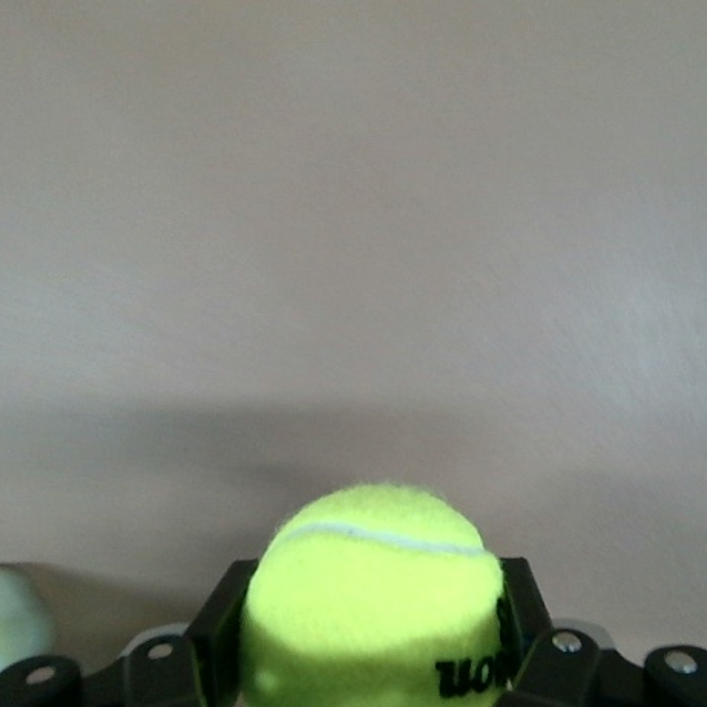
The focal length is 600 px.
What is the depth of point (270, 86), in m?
0.27
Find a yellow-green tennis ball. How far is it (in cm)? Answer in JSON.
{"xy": [373, 609], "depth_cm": 12.1}
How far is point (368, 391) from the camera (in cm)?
26.4
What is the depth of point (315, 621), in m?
0.12
